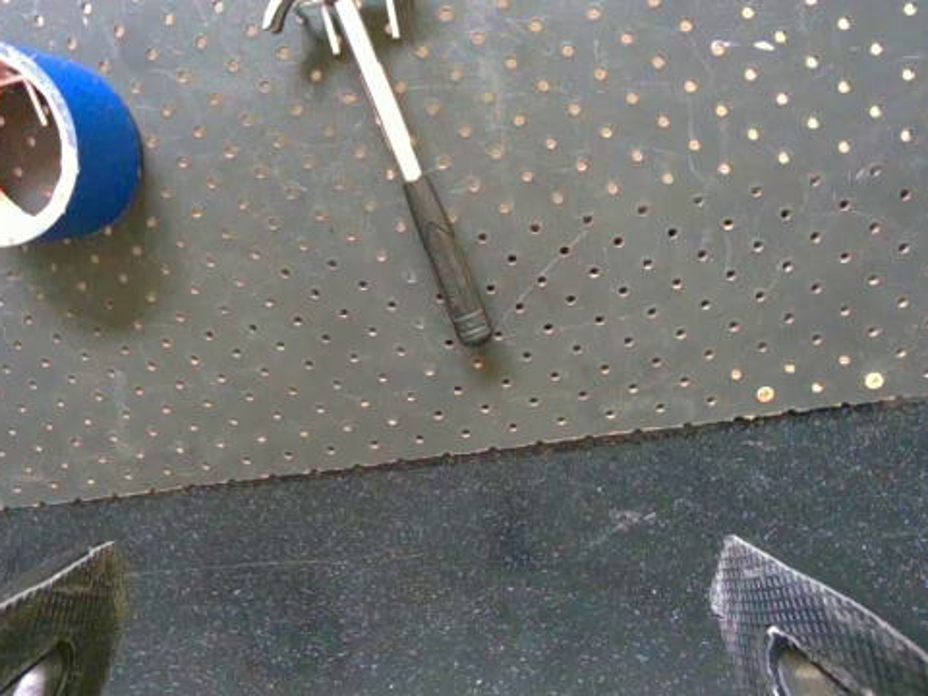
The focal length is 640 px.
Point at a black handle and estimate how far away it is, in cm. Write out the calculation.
Pixel: (468, 316)
Edge pixels: (418, 181), (480, 345)
Apparent span = sqrt((480 - 418)^2 + (345 - 181)^2) = 175 px
Actual span: about 8.6 cm
Distance from the camera = focal length * actual span / apparent span = 640 * 8.6 / 175 = 31.5 cm
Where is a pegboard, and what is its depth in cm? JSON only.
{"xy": [735, 174], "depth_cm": 28.8}
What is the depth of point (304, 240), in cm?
32.4
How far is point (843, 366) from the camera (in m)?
0.312
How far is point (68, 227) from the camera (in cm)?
29.3
